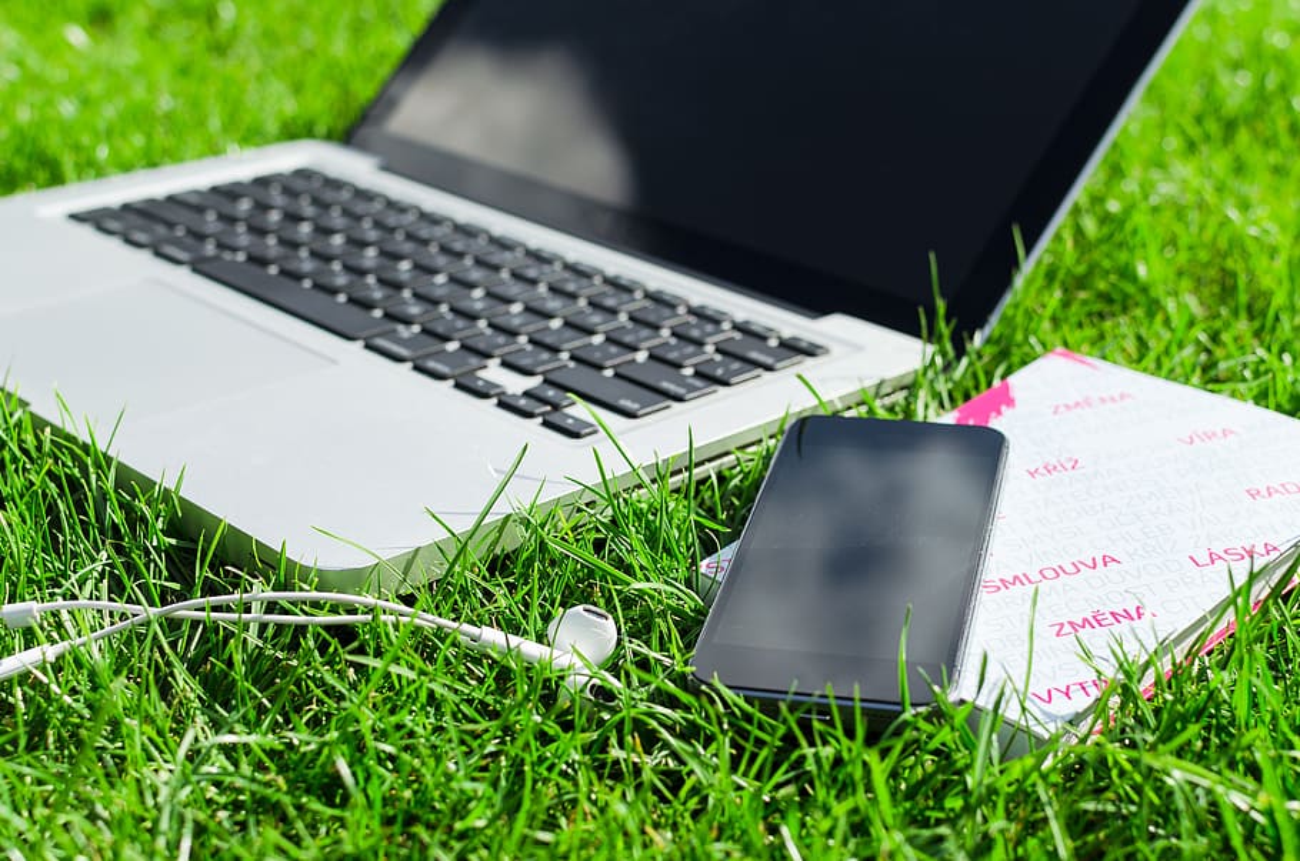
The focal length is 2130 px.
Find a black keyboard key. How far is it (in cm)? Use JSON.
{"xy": [296, 299], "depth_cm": 74.1}
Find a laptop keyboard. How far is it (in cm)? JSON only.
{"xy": [453, 296], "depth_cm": 74.2}
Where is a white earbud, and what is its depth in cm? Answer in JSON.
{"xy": [586, 647], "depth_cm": 56.6}
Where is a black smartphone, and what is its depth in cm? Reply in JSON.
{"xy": [857, 564], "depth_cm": 56.9}
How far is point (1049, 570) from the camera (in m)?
0.588
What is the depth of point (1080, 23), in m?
0.732
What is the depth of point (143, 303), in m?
0.738
